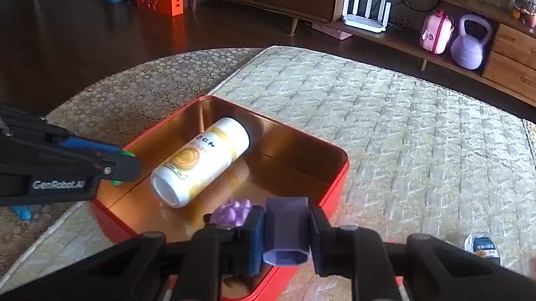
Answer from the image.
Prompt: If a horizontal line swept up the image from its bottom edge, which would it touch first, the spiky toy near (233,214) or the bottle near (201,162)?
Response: the spiky toy

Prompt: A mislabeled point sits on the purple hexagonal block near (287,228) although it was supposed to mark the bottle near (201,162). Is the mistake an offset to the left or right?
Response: right

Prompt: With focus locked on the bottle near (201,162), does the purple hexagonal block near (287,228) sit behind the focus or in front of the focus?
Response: in front of the focus

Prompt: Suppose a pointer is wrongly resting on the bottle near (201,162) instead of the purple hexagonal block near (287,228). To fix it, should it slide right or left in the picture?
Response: right

